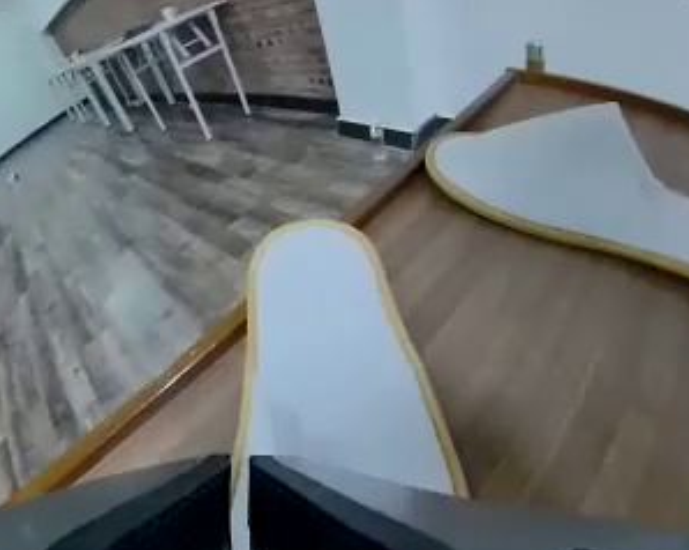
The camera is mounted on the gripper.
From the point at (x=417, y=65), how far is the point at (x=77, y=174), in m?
approx. 2.619 metres

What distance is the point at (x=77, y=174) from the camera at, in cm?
approx. 226.4 centimetres

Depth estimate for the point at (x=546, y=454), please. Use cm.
approx. 14.6 centimetres

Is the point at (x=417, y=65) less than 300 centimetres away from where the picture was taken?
yes

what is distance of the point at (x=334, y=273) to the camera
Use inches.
approx. 8.0 inches

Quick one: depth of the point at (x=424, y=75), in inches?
approx. 53.1 inches

